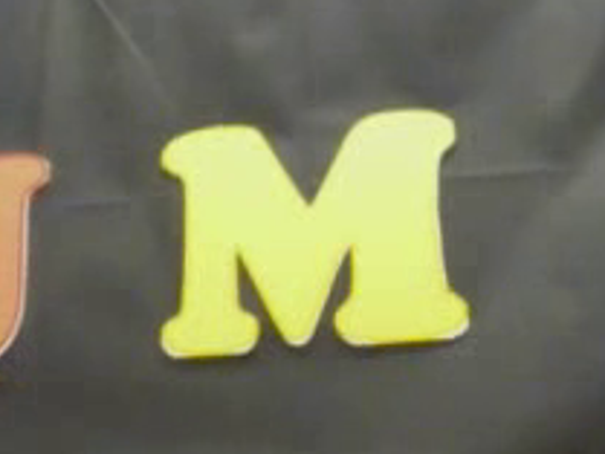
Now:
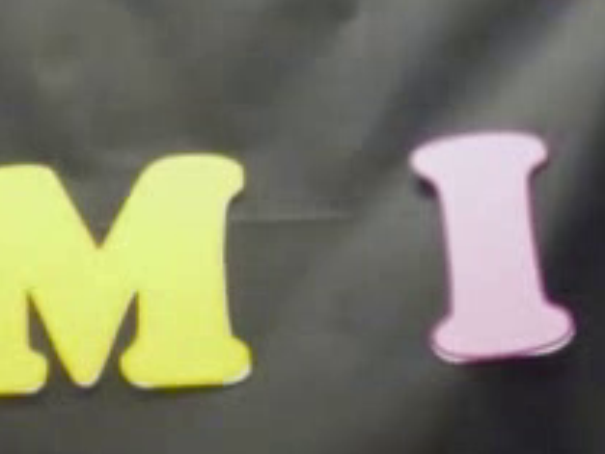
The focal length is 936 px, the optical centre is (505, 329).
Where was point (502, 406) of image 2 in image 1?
out of view
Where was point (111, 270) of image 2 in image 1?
[322, 229]
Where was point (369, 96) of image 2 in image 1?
[576, 49]
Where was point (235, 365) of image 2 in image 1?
[454, 321]
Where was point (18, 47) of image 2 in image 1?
[214, 13]
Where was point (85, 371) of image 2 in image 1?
[298, 331]
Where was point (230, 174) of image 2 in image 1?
[440, 130]
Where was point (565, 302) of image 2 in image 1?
out of view
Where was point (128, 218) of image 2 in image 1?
[337, 176]
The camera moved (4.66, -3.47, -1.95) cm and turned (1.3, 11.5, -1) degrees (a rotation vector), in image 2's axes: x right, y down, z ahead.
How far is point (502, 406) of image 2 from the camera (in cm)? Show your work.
Match in image 1: out of view, so can't triangulate
Estimated depth ≈ 108.1 cm
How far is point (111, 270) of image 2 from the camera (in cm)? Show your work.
Match in image 1: (322, 229)
Lens distortion: too large to triangulate
Estimated depth ≈ 101.6 cm
